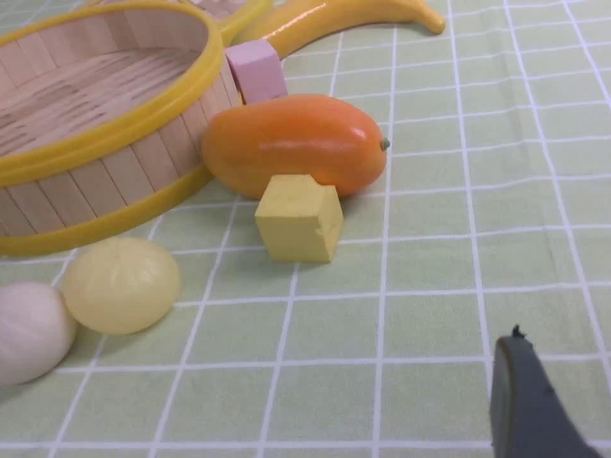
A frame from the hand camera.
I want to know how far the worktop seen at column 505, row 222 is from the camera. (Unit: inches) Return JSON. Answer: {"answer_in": 11.7}
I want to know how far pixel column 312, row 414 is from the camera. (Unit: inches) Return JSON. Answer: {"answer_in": 9.8}
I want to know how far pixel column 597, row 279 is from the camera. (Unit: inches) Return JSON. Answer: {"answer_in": 10.1}
